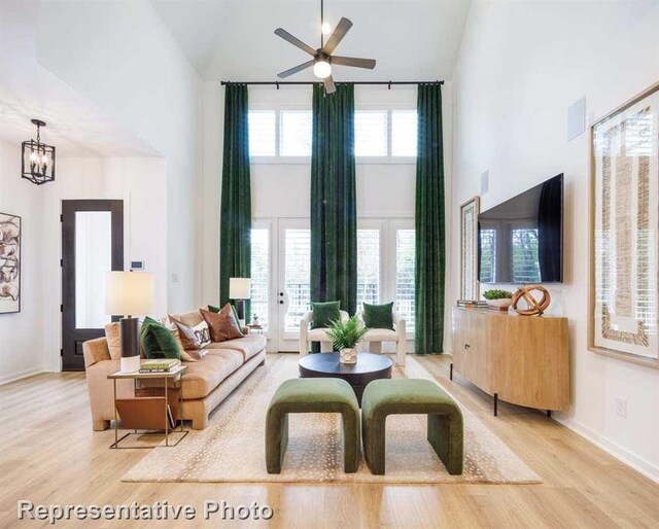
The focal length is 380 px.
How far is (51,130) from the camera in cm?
416

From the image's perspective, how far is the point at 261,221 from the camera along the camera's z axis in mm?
6559

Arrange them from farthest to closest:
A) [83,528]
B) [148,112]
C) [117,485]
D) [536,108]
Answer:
1. [148,112]
2. [536,108]
3. [117,485]
4. [83,528]

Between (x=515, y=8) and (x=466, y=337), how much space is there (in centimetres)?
367

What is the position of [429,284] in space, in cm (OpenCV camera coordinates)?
(167, 33, 638)

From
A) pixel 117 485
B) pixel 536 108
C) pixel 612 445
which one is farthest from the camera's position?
pixel 536 108

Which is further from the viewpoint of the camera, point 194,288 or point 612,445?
point 194,288

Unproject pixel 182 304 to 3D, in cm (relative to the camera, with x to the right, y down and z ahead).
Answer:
(-222, 60, 580)

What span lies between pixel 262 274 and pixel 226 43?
3758mm

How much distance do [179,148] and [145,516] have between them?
15.9 ft

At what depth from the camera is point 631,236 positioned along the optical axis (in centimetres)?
256

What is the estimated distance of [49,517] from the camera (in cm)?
204

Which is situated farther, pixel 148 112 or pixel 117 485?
pixel 148 112

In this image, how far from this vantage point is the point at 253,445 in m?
2.85

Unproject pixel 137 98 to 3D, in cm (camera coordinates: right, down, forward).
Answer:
(-219, -189, 436)

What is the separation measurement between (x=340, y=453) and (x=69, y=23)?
4.16 meters

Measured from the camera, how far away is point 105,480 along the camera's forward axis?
238 cm

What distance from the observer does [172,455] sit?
2699mm

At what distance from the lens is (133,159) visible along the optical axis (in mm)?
5113

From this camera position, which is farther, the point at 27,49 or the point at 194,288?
the point at 194,288

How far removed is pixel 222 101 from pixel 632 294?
20.8ft

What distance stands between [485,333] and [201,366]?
262 centimetres

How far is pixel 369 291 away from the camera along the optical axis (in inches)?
255
